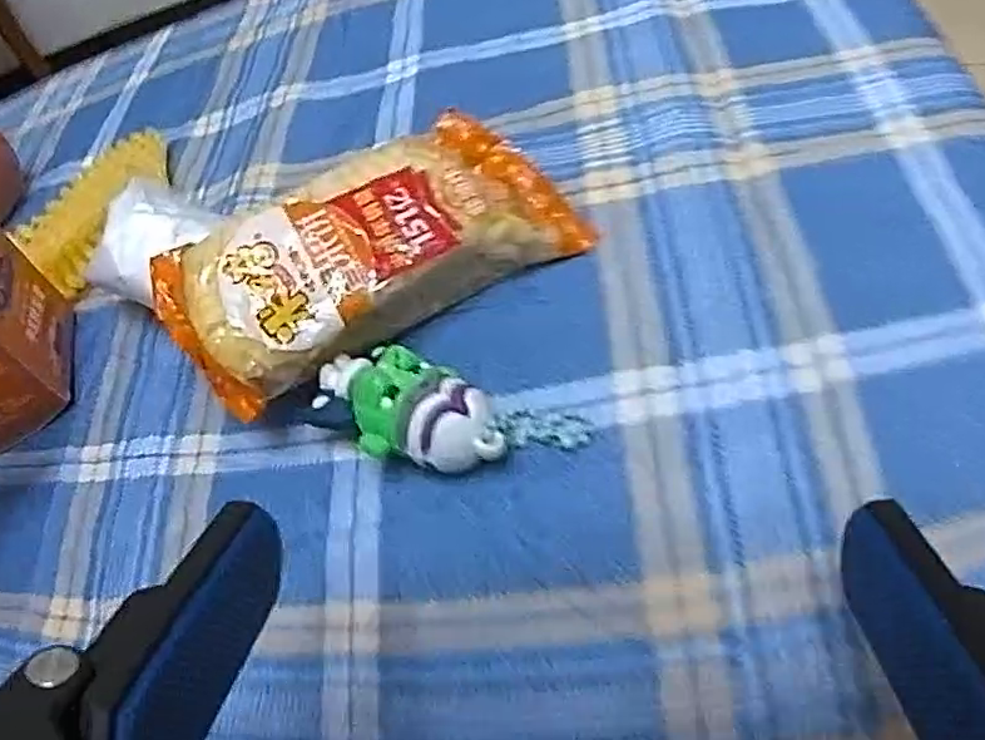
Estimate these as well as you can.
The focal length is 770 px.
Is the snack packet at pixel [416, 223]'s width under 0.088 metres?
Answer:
Yes.
